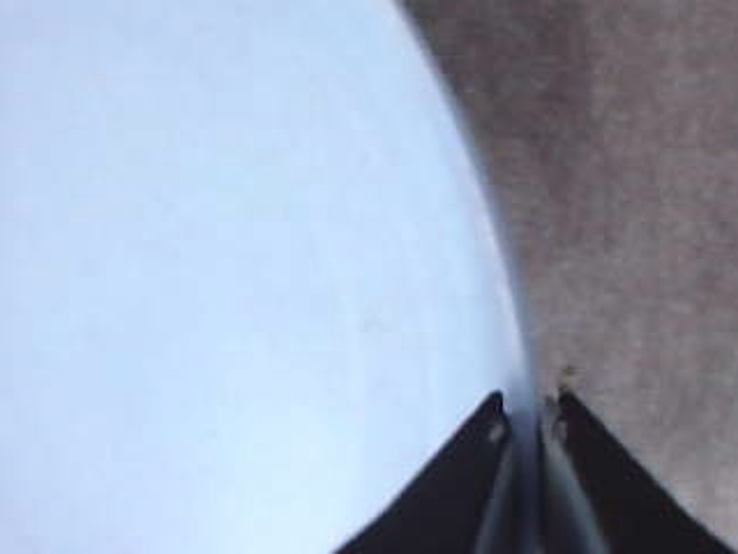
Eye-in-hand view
How far does the surface at (234, 201) lie from the point of view of this shot?
=> 6.8 inches
How far apart are the surface at (153, 460) and the surface at (234, 201) in real space, point to point?
=> 2.1 inches
The surface at (139, 259) vs the surface at (5, 536), which is nearer the lens?
=> the surface at (139, 259)
Is the camera closer to the surface at (720, 54) than to the surface at (217, 252)?
=> no
How far is the surface at (174, 402) from me, looking through this camera?
=> 7.5 inches
How far away does the surface at (153, 460) sit from the point where this was shot?
=> 7.7 inches
